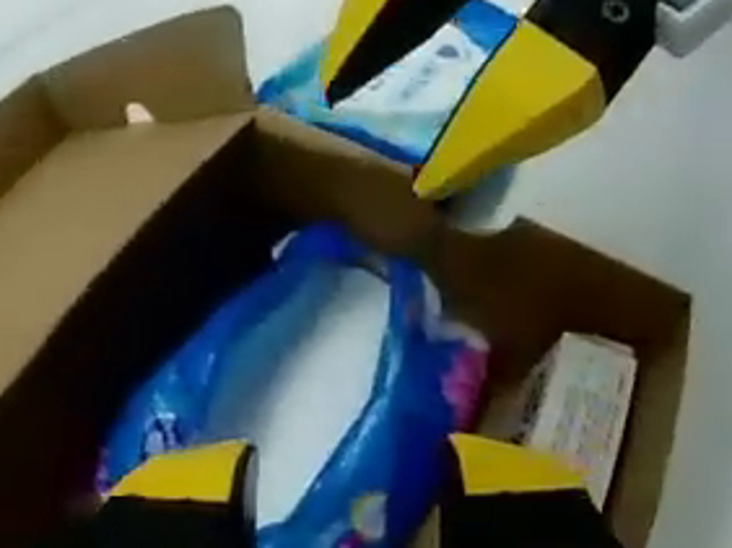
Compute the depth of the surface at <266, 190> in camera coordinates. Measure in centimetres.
About 19.0 cm from the camera.
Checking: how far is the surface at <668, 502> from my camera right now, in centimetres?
It's about 19.4 cm away.
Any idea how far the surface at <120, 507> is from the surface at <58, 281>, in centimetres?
It's about 8.6 cm.
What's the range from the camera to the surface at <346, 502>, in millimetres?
Estimated at 140 mm.
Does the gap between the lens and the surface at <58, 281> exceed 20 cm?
no
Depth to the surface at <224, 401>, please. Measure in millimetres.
That's 155 mm.
